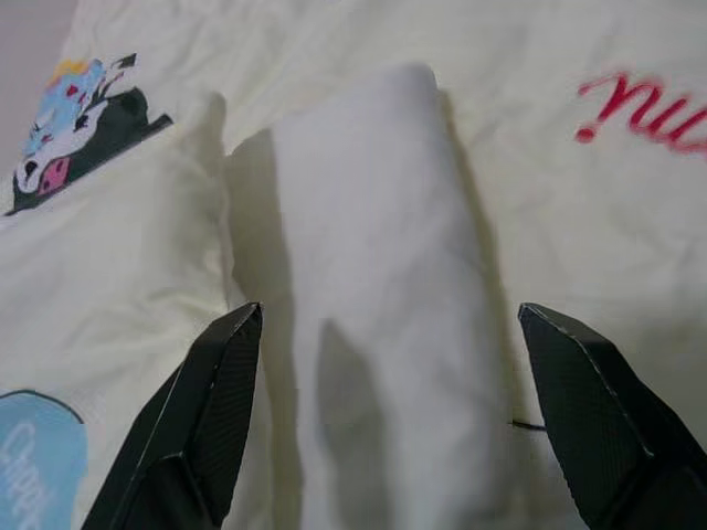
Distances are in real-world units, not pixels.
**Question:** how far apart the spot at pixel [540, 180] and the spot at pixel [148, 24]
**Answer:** Roughly 41.6 cm

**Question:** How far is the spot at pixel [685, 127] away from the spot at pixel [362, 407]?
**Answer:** Roughly 17.1 cm

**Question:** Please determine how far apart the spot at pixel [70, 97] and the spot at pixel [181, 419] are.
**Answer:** Roughly 44.3 cm

